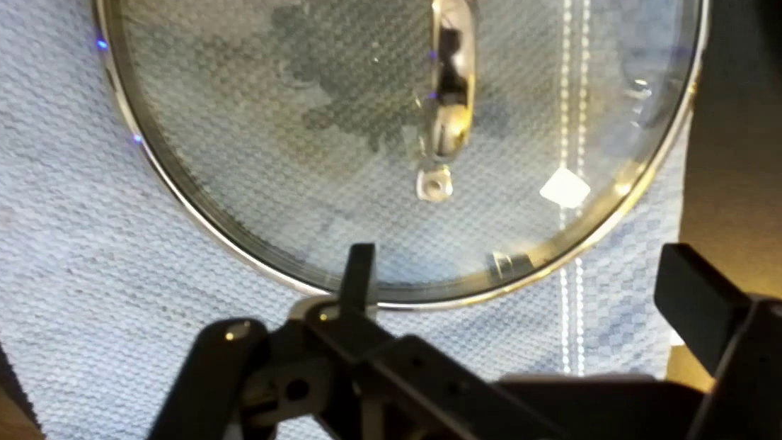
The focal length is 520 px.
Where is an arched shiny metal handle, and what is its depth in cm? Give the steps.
Position in the image: (449, 122)
Opposite edges: (432, 78), (475, 81)
Apparent span = sqrt((475 - 432)^2 + (81 - 78)^2) = 43 px
Real span ≈ 1.4 cm
Depth = focal length * real span / apparent span = 520 * 1.4 / 43 = 16.9 cm
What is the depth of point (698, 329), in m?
0.137
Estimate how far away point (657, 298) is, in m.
0.163
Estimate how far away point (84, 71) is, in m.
0.210
